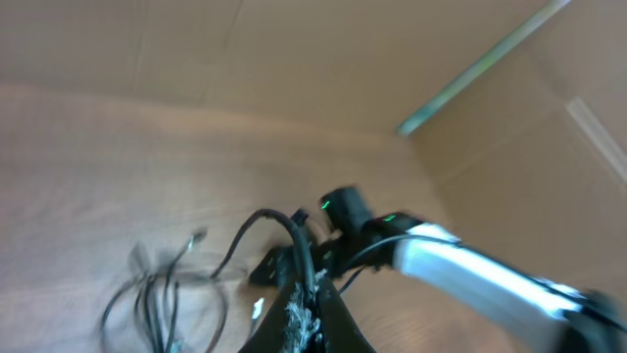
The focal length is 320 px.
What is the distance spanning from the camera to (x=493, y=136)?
0.924 m

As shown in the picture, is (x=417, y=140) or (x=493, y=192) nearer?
(x=493, y=192)

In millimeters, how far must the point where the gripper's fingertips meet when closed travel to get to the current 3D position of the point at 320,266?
431

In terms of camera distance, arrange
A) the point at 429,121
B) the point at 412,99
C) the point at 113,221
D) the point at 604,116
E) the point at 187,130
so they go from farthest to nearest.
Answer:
the point at 429,121 > the point at 412,99 > the point at 604,116 > the point at 187,130 > the point at 113,221

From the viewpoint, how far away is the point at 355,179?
88.6 cm

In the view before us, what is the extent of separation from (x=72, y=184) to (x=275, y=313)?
1.942 feet

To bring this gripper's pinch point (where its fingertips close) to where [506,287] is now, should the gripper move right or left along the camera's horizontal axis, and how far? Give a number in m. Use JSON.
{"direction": "right", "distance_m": 0.203}

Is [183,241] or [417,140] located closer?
[183,241]

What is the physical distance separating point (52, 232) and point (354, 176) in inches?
26.07

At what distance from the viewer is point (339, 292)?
2.106 ft

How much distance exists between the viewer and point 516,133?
0.874 metres

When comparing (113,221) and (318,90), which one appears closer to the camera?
(113,221)

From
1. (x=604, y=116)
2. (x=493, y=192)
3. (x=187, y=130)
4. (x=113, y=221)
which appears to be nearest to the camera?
(x=113, y=221)

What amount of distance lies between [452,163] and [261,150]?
2.071 feet

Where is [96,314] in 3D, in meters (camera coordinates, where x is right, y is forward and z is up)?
(-0.310, 0.449, -0.195)

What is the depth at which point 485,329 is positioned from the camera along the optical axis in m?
0.855

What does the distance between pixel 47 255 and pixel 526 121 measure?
1073mm

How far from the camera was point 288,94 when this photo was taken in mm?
806

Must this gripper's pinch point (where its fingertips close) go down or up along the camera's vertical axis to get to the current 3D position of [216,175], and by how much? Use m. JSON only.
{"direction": "up", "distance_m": 0.038}

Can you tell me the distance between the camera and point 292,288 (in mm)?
80

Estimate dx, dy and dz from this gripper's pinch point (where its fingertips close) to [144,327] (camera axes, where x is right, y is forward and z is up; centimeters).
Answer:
(-25.2, 37.4, -19.1)

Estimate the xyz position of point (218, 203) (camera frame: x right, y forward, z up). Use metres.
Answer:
(-0.190, 0.635, -0.052)

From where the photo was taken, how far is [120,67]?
59.8 centimetres

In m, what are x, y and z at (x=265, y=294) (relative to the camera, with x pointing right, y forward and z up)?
(-0.090, 0.592, -0.218)

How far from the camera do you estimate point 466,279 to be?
36.0 centimetres

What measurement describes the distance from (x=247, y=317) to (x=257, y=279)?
8.3 centimetres

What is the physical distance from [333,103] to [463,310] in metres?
0.665
